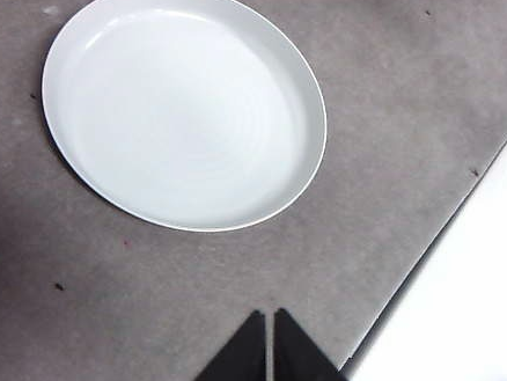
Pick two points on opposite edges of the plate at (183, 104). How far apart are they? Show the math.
True size ~ 18.8 cm
Opposite edges: (50, 50), (319, 165)
Apparent size = sqrt((319 - 50)**2 + (165 - 50)**2) = 293 px
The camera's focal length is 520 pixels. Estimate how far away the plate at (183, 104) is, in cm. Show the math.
Distance from the camera = focal length * true size / apparent size = 520 * 18.8 / 293 = 33.4 cm
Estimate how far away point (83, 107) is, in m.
0.331
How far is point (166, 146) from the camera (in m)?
0.341
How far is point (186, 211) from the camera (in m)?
0.327
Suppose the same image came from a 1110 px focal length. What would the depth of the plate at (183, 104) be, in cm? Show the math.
Distance from the camera = focal length * true size / apparent size = 1110 * 18.8 / 293 = 71.2 cm
